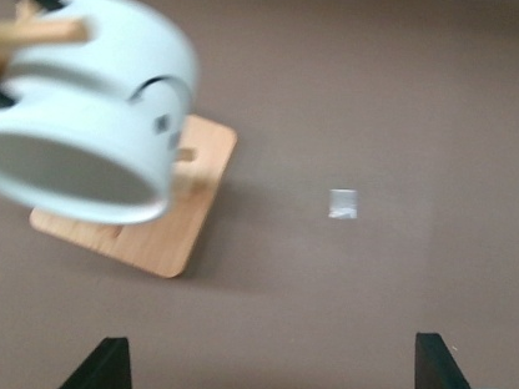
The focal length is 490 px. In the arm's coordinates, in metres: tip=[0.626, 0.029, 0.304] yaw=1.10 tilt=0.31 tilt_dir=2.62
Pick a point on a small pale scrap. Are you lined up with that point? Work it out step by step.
Small pale scrap: at (342, 198)
Going straight down, the gripper lands at: (292, 297)
Gap right in the picture: about 0.051 m
Gap up in the picture: about 0.096 m
Picture right, in the arm's axes = (cos(yaw), sin(yaw)) = (cos(1.10), sin(1.10)) = (0.454, 0.891)
Picture up, in the arm's axes = (-sin(yaw), cos(yaw)) = (-0.891, 0.454)
Move = gap right * picture right + gap up * picture up = 0.051 * (0.454, 0.891) + 0.096 * (-0.891, 0.454) = (-0.062, 0.089) m
New position = tip + move = (0.626, 0.029) + (-0.062, 0.089) = (0.564, 0.118) m
Distance to move = sqrt((-0.062)^2 + 0.089^2) = 0.108 m
Lined up (within 0.02 m)? 0.108 >= 0.02, so no
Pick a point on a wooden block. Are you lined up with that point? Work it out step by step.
Wooden block: at (156, 246)
Going straight down, the gripper lands at: (292, 297)
Gap right in the picture: about -0.131 m
Gap up in the picture: about 0.050 m
Picture right, in the arm's axes = (cos(yaw), sin(yaw)) = (cos(1.10), sin(1.10)) = (0.454, 0.891)
Picture up, in the arm's axes = (-sin(yaw), cos(yaw)) = (-0.891, 0.454)
Move = gap right * picture right + gap up * picture up = -0.131 * (0.454, 0.891) + 0.050 * (-0.891, 0.454) = (-0.104, -0.094) m
New position = tip + move = (0.626, 0.029) + (-0.104, -0.094) = (0.522, -0.065) m
Distance to move = sqrt((-0.104)^2 + (-0.094)^2) = 0.140 m
Lined up (within 0.02 m)? 0.140 >= 0.02, so no
